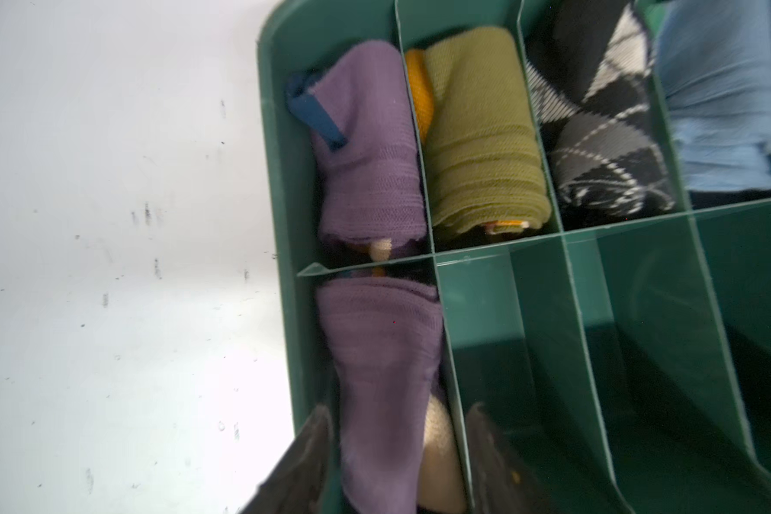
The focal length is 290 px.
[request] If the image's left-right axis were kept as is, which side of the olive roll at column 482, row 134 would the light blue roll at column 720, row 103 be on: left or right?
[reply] right
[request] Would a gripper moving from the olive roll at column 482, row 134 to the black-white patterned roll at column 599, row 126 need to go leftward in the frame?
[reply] no
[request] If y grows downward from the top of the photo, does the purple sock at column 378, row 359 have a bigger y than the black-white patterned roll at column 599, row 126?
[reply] yes
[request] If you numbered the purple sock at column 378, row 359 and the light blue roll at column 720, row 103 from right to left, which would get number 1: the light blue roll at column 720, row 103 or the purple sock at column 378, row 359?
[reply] the light blue roll
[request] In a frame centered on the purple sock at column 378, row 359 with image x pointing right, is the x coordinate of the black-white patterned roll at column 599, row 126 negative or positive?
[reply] positive
